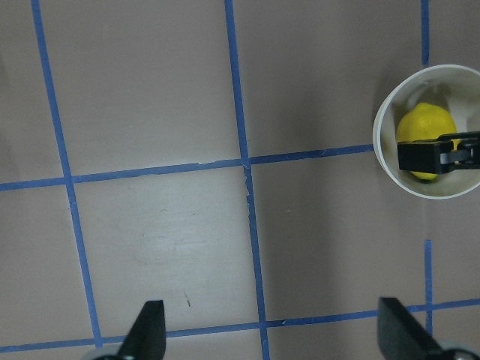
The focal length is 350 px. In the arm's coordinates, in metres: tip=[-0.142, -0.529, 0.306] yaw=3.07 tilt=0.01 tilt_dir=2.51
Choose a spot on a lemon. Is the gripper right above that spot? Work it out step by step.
Lemon: pixel (427, 121)
Going straight down, the gripper lands at: (250, 195)
Error right in the picture: about 0.206 m
Error up in the picture: about 0.091 m
Picture right, in the arm's axes = (cos(yaw), sin(yaw)) = (cos(3.07), sin(3.07)) = (-0.997, 0.072)
Picture up, in the arm's axes = (-sin(yaw), cos(yaw)) = (-0.072, -0.997)
Move = error right * picture right + error up * picture up = 0.206 * (-0.997, 0.072) + 0.091 * (-0.072, -0.997) = (-0.212, -0.076) m
Goal = tip + move = (-0.142, -0.529) + (-0.212, -0.076) = (-0.354, -0.605) m
Length of the move = sqrt((-0.212)^2 + (-0.076)^2) = 0.225 m
Lined up (within 0.02 m)? 0.225 >= 0.02, so no
